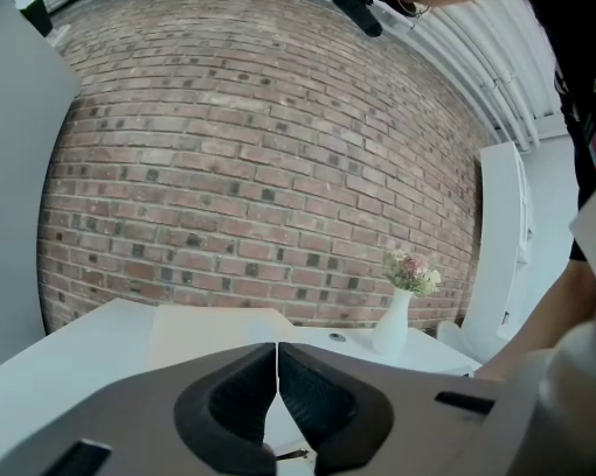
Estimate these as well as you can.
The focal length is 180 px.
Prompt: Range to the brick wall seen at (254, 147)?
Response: approximately 53.0 centimetres

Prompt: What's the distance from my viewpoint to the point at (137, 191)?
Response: approximately 41.7 centimetres

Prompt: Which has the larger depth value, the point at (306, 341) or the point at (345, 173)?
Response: the point at (345, 173)

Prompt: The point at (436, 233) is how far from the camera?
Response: approximately 81.7 centimetres

